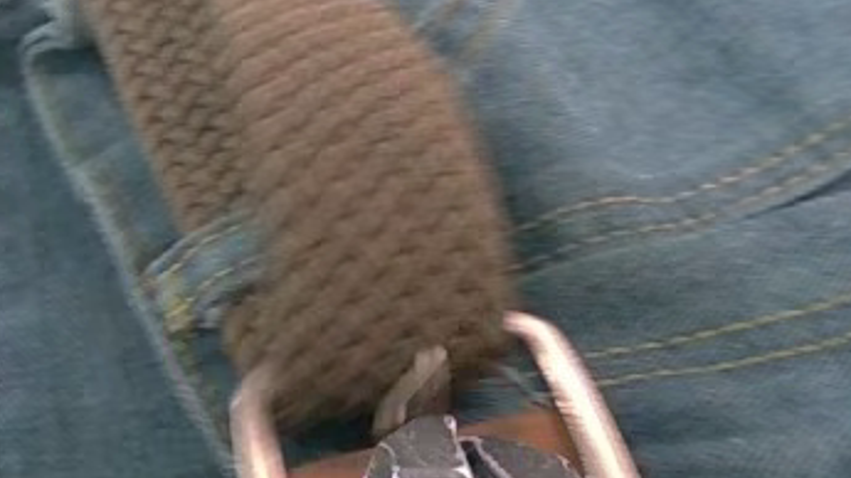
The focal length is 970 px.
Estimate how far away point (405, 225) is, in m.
0.117
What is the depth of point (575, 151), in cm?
15.9
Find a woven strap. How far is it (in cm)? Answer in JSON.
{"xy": [287, 102], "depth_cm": 12.7}
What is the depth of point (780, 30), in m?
0.179
